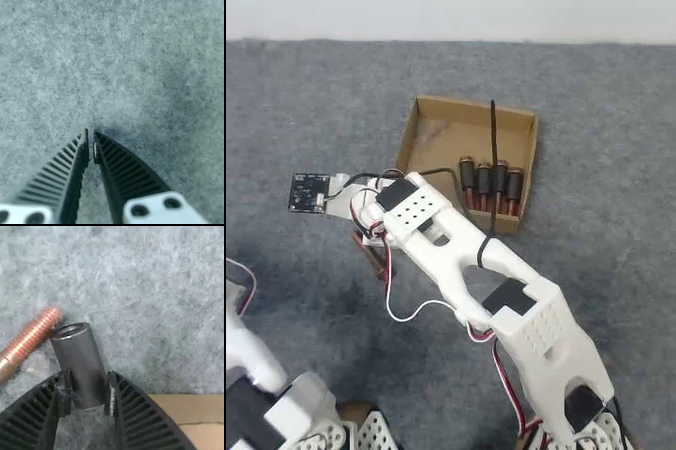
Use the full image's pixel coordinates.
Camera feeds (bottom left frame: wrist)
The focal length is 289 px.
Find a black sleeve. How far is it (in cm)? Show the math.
Pixel: (78, 363)
Opposite edges: (67, 325), (95, 406)
Size in pixels = √((95 - 67)² + (406 - 325)²) = 86 px
True size ≈ 3.7 cm
Depth = focal length · true size / size in pixels = 289 · 3.7 / 86 = 12.4 cm
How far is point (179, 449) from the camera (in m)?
0.087
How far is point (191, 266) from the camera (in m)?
0.155
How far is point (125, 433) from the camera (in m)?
0.093
